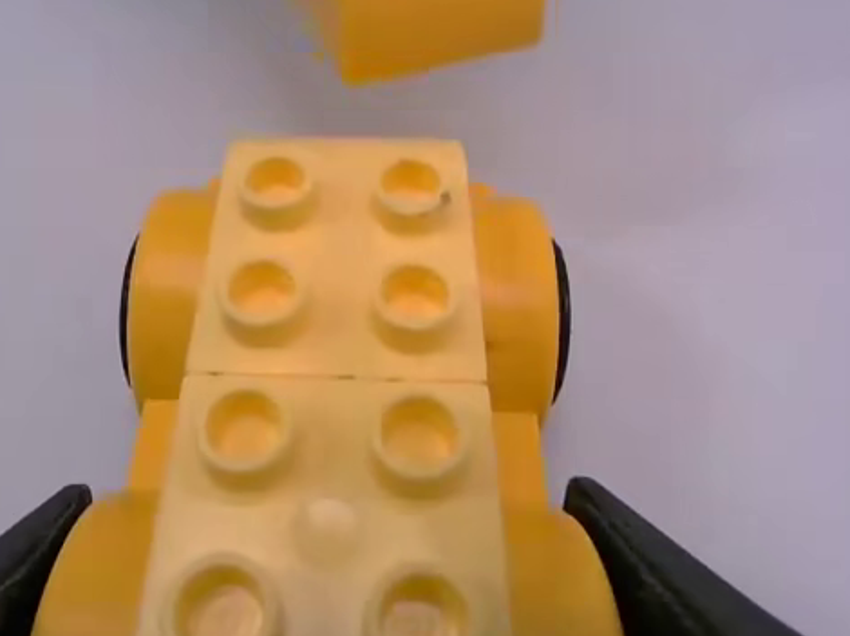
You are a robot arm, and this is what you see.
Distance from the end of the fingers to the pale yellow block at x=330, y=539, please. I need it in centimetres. 3.2
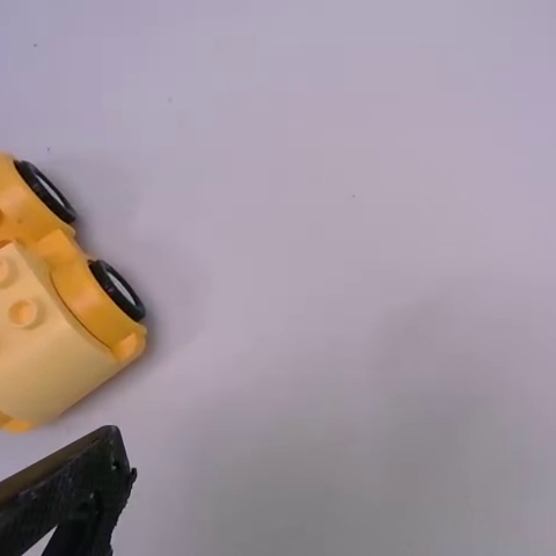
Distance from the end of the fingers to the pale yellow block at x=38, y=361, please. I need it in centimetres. 10.6
